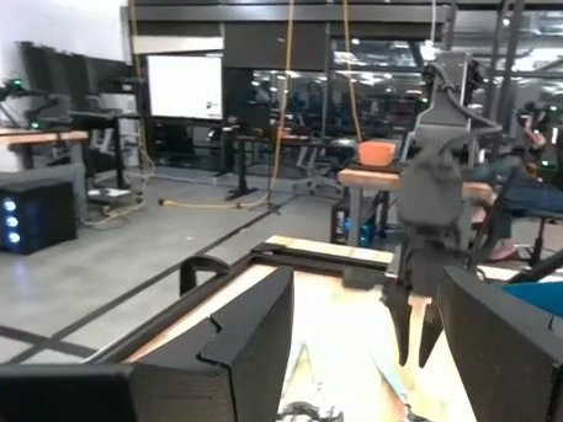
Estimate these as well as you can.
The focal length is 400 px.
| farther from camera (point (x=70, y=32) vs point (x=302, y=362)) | point (x=70, y=32) |
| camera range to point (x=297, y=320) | 0.64 m |
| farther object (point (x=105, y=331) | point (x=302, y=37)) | point (x=302, y=37) |
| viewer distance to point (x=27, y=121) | 3.51 m |
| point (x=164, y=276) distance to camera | 2.78 m |
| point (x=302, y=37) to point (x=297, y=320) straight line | 4.71 m |
